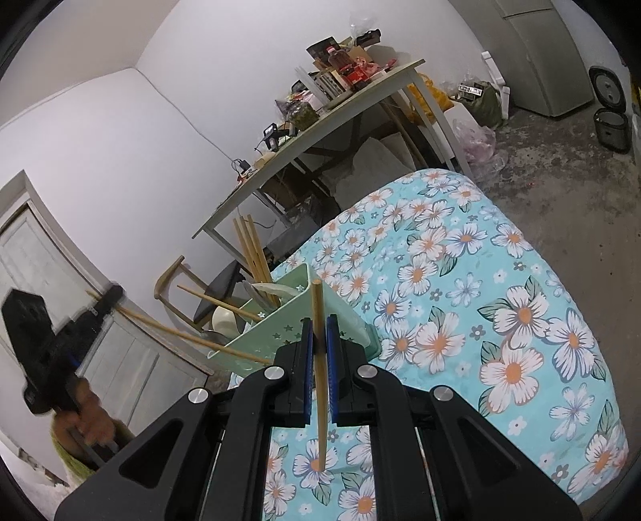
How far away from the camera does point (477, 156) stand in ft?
3.52

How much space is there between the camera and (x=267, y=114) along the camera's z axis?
1834 millimetres

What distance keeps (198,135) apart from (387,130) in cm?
180.6

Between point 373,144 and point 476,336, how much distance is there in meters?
1.26

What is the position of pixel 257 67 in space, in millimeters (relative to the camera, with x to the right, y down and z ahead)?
(-512, -1667, 1539)

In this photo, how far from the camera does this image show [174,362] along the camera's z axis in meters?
1.43

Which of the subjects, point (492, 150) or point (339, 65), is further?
point (492, 150)

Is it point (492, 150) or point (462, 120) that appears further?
point (462, 120)

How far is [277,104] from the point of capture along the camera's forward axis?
1.49 metres

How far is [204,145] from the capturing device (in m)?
2.02

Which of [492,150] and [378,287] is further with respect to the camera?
[492,150]

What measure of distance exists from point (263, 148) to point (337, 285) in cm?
118.4

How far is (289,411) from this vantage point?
63mm

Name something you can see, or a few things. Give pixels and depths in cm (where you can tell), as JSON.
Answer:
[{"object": "flowered cloth", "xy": [480, 300], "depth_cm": 23.5}, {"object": "green star-holed basket", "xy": [276, 340]}, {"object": "white spoon", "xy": [224, 319], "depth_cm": 34.4}]

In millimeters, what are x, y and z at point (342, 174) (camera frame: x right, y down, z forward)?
(142, -515, 1327)

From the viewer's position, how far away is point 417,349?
258 millimetres

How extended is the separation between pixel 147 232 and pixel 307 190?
48.18 inches

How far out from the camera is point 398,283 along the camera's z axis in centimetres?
34.5
